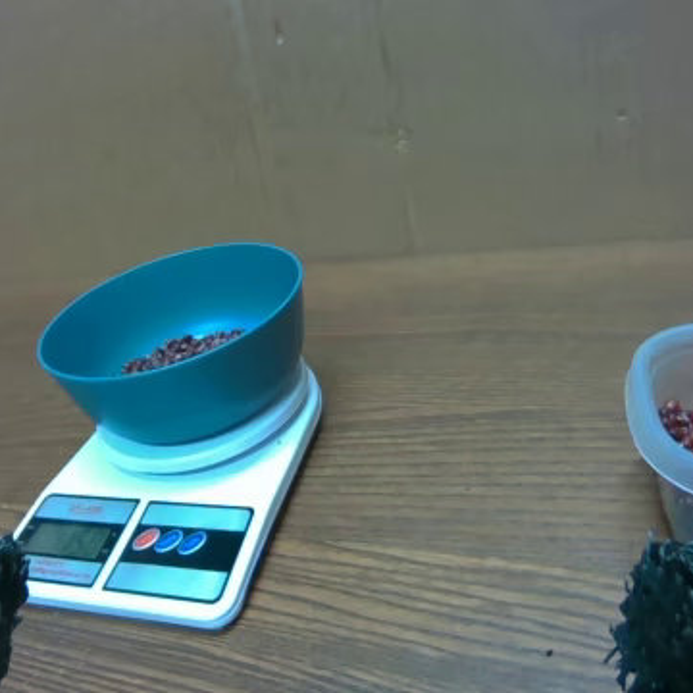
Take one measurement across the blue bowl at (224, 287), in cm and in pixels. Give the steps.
True size: about 13.6 cm
Opposite edges: (65, 387), (300, 308)
Size in the image = sqrt((300 - 65)^2 + (387 - 308)^2) = 248 px
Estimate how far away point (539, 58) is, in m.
0.518
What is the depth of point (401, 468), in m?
0.374
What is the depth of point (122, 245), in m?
0.746
